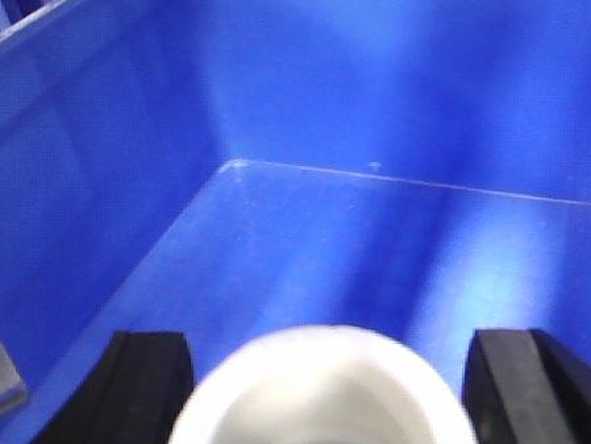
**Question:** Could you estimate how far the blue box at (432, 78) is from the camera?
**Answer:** 0.38 m or so.

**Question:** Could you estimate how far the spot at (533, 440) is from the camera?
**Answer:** 0.08 m or so.

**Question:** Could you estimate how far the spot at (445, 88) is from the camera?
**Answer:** 0.38 m or so.

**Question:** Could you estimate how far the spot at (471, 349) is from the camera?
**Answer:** 0.11 m or so.

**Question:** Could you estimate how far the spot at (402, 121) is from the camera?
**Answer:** 0.41 m or so.

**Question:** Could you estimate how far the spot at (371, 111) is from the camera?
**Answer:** 0.41 m or so.

